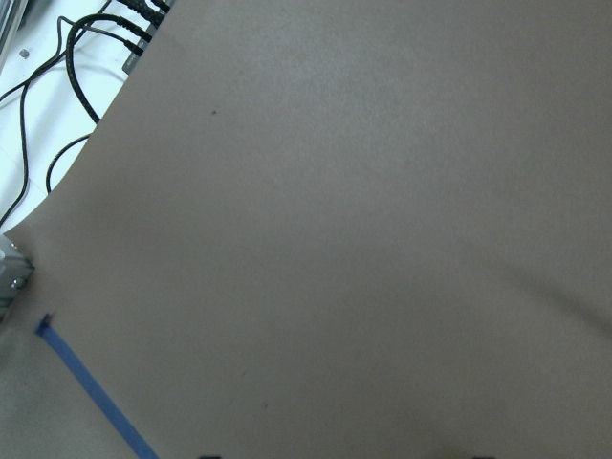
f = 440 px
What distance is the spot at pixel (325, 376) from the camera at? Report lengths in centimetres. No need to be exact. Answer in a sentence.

The spot at pixel (325, 376) is at a depth of 23 centimetres.

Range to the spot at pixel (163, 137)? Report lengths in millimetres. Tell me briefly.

The spot at pixel (163, 137) sits 295 millimetres from the camera.

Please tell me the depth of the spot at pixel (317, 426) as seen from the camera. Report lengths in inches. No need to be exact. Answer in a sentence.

The z-distance from the camera to the spot at pixel (317, 426) is 9 inches.

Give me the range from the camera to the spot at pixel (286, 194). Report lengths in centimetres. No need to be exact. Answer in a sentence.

In this image, the depth of the spot at pixel (286, 194) is roughly 26 centimetres.

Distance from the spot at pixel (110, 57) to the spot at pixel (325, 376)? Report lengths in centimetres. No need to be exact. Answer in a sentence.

Measured point to point, the spot at pixel (325, 376) and the spot at pixel (110, 57) are 41 centimetres apart.

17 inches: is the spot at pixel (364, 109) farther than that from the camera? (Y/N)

N

